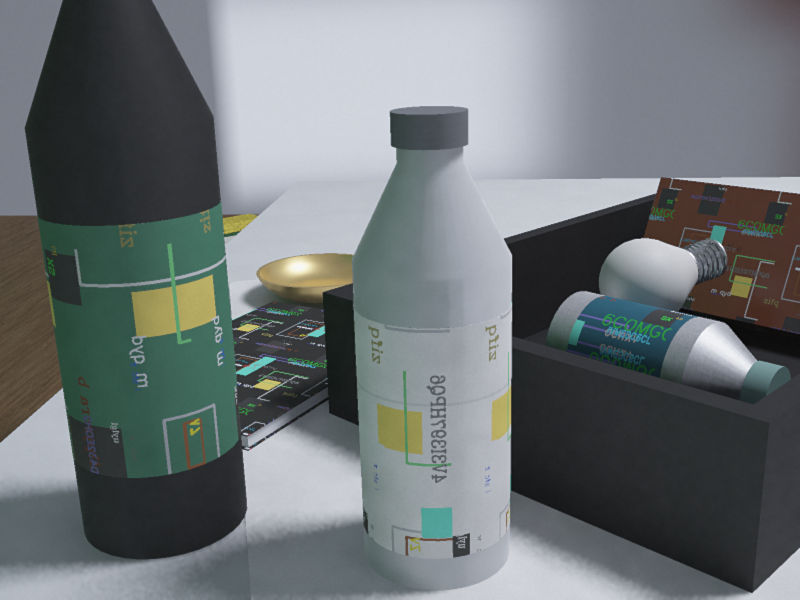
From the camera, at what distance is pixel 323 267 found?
817 mm

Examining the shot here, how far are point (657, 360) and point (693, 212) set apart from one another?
21.6cm

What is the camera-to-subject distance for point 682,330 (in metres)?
0.50

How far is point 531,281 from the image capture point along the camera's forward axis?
2.135 feet

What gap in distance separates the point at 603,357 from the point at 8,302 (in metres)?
3.68

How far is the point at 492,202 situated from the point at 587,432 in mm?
725

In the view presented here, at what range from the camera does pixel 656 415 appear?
38.9 centimetres

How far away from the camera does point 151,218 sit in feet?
1.21

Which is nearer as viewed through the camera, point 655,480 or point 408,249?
point 408,249

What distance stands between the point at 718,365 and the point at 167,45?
309mm

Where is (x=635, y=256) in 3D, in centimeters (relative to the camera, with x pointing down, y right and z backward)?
(-2.6, 14.0, -55.9)

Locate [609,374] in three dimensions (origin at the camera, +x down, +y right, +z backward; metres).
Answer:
(0.032, 0.090, -0.403)

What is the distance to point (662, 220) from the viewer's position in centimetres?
68.7

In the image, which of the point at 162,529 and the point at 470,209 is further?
the point at 162,529

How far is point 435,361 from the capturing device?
35.3 centimetres

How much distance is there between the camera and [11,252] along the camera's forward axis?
15.000 feet

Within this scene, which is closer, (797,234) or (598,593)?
(598,593)

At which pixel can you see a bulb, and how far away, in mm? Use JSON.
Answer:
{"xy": [660, 271], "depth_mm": 553}
